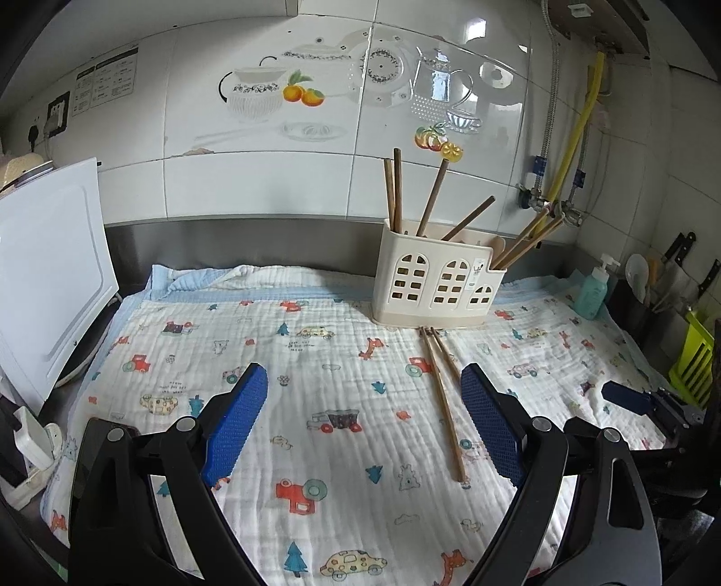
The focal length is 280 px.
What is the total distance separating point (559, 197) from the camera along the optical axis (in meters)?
0.507

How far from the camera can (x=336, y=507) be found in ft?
0.588

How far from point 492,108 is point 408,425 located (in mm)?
546

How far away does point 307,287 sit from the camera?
454 millimetres

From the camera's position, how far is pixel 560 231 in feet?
1.931

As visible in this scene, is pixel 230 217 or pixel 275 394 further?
pixel 230 217

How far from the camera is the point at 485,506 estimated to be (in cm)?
18.2

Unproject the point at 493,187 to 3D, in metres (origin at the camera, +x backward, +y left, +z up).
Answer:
(-0.495, -0.264, 0.213)

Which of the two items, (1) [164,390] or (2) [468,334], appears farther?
(2) [468,334]

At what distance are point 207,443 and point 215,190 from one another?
44.2 centimetres

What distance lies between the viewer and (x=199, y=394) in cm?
24.9

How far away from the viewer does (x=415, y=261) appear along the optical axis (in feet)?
1.158

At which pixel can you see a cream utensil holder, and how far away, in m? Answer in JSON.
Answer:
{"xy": [437, 283], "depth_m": 0.373}

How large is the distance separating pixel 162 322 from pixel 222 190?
23.2 cm

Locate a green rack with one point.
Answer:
(694, 360)

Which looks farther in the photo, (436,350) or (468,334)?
(468,334)

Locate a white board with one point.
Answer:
(45,280)

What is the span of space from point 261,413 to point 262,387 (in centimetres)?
17.4

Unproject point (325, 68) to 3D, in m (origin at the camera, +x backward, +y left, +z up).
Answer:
(-0.326, 0.060, 0.348)

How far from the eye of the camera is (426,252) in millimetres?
346
